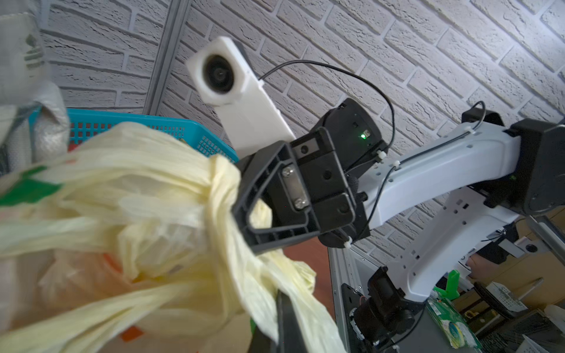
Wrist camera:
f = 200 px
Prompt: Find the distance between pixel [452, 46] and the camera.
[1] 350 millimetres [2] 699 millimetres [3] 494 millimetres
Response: 3

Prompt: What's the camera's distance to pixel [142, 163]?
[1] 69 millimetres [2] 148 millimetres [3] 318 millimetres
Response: 1

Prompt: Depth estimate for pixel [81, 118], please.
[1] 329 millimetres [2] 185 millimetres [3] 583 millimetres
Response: 1

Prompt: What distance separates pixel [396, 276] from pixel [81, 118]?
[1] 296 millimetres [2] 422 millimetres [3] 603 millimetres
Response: 3

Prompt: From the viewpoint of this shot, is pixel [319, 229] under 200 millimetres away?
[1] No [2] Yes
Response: 2

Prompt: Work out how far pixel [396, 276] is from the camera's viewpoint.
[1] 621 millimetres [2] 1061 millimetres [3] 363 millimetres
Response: 3

